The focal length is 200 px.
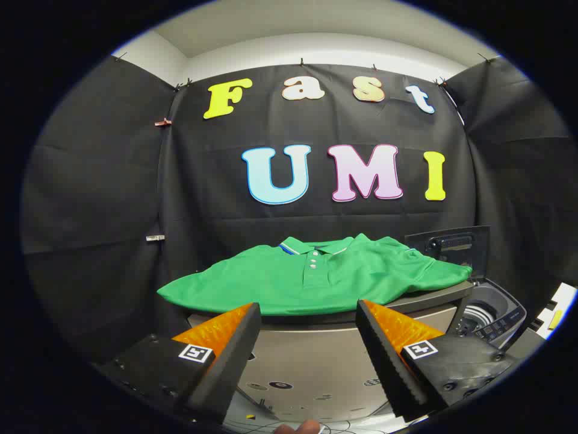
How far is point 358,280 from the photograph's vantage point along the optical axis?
24.3cm

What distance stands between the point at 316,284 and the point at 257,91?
1159mm

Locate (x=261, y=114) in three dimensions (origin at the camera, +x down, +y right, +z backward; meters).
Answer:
(-0.623, -0.157, -0.908)

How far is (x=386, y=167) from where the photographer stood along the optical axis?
34.51 inches

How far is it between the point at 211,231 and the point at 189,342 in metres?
0.947

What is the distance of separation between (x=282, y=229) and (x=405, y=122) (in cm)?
97.2

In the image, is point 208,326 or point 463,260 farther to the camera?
point 463,260

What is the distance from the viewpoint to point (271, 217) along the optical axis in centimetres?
93.0

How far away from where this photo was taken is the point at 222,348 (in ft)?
0.240

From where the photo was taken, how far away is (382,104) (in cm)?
86.3

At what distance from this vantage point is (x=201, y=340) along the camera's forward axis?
0.256 ft

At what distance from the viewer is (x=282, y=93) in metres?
0.899

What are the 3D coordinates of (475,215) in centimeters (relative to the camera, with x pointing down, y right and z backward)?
(-3.0, 113.5, -80.3)

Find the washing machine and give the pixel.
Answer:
(490,313)

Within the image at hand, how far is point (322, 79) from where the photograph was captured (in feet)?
2.898

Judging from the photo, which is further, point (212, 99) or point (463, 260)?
point (212, 99)

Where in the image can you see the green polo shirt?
(315, 278)

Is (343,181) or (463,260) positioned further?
(343,181)

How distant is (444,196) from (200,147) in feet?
4.503
